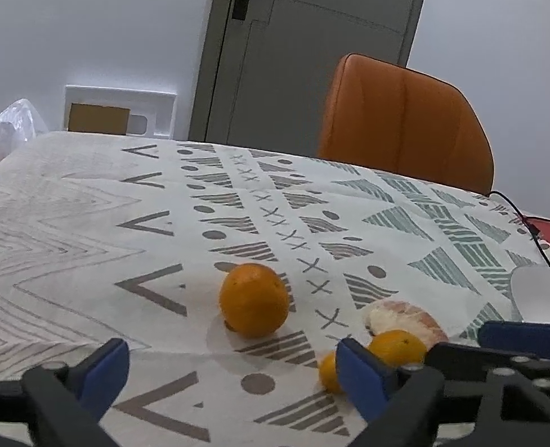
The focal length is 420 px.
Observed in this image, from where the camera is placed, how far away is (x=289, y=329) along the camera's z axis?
0.829ft

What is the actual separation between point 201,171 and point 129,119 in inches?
50.84

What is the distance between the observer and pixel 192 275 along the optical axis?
263mm

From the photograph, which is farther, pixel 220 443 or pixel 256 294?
pixel 256 294

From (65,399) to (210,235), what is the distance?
246 mm

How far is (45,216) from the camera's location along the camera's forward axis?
288mm

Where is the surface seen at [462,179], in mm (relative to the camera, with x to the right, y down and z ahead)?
(436, -105, 901)

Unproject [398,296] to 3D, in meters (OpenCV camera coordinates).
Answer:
(0.095, 0.055, 0.307)

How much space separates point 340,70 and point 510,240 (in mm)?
455

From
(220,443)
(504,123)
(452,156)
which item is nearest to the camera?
(220,443)

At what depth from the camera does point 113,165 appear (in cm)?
40.1

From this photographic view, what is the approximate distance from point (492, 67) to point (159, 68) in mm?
1248

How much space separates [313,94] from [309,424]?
1.68 m

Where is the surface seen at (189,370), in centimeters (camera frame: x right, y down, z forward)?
(-4.3, 7.5, 20.2)

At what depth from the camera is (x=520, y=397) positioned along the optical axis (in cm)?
7.9

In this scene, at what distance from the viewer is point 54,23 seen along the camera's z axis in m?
1.33

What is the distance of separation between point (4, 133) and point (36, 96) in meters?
0.26

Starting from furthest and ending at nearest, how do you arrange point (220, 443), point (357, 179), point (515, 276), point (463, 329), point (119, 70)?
point (119, 70), point (357, 179), point (515, 276), point (463, 329), point (220, 443)

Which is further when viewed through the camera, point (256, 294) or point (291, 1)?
point (291, 1)

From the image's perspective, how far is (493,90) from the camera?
124.7 cm

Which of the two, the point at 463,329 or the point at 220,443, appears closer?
the point at 220,443

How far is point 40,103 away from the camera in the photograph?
146.0cm

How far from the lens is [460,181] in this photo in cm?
90.4
